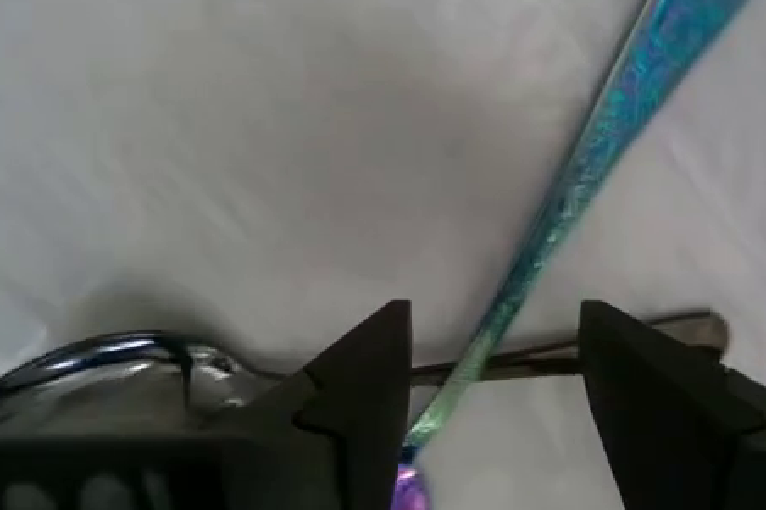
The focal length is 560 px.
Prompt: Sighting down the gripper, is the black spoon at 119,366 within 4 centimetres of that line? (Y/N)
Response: N

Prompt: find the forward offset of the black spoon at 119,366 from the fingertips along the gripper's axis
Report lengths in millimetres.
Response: The black spoon at 119,366: 6 millimetres.

